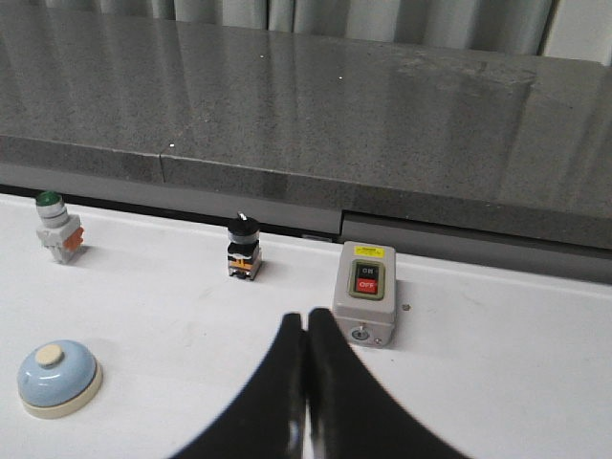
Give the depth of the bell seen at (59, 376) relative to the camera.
approximately 37.7 centimeters
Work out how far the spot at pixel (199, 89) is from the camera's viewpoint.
approximately 73.9 centimeters
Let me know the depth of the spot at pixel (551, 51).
approximately 101.3 centimeters
